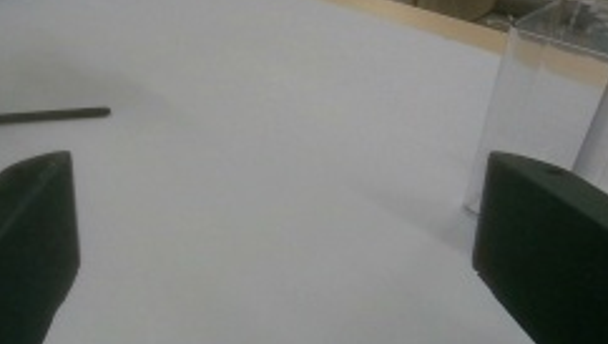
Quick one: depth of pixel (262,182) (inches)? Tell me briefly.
12.2 inches from the camera.
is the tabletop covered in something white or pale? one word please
yes
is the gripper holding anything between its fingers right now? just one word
no
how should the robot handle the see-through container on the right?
grip its sides gently, don't squeeze hard
